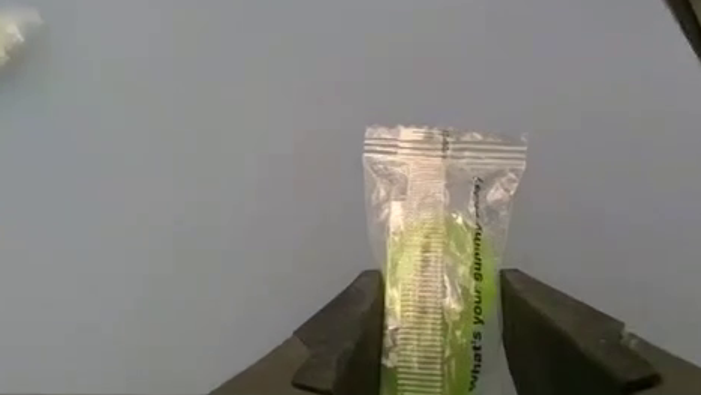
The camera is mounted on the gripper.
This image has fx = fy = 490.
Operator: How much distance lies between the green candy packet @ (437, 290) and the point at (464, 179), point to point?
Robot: The actual distance between the green candy packet @ (437, 290) and the point at (464, 179) is close to 1.0 in.
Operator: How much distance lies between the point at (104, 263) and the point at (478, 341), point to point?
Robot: The actual distance between the point at (104, 263) and the point at (478, 341) is close to 4.2 in.
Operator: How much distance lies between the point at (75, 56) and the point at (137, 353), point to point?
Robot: The actual distance between the point at (75, 56) and the point at (137, 353) is close to 4.3 in.
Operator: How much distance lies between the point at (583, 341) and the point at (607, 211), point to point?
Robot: The actual distance between the point at (583, 341) and the point at (607, 211) is close to 3.0 in.
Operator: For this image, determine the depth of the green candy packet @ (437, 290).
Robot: Seen from the camera, the green candy packet @ (437, 290) lies at a depth of 3.8 in.
